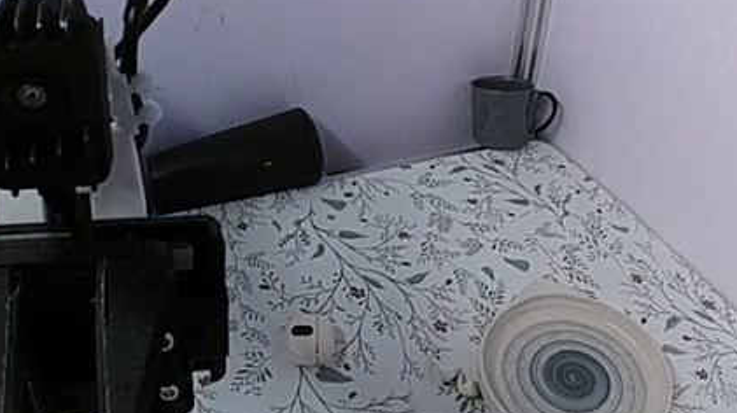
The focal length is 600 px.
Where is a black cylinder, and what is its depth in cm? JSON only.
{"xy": [272, 153], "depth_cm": 69.7}
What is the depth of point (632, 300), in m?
0.576
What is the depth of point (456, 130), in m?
0.878
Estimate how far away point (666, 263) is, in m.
0.622
